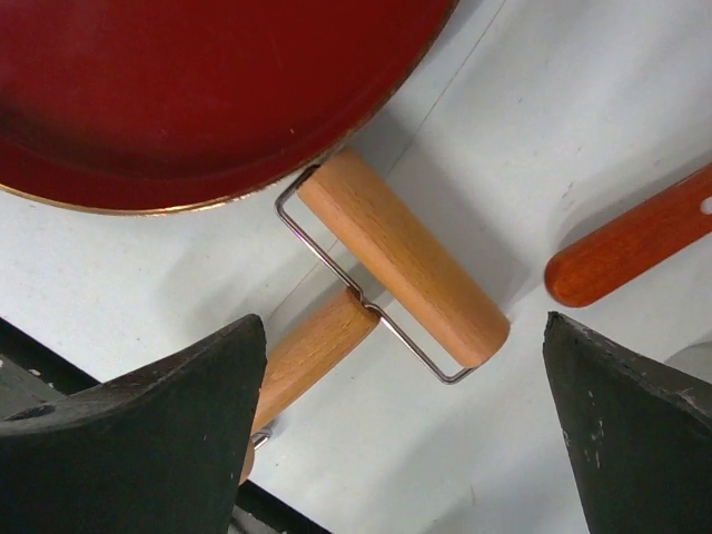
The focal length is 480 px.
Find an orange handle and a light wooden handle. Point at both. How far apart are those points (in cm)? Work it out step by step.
Orange handle: at (698, 205), depth ≈ 18.7 cm
Light wooden handle: at (347, 195), depth ≈ 18.4 cm
Gap across the image ≈ 13.7 cm
Depth gap = 18.7 - 18.4 = 0.3 cm
Straight-line distance = √(gap across the image² + depth gap²) = √(13.7² + 0.3²) = 13.7 cm
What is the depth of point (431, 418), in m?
0.249
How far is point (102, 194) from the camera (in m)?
0.202
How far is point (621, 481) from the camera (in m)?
0.095
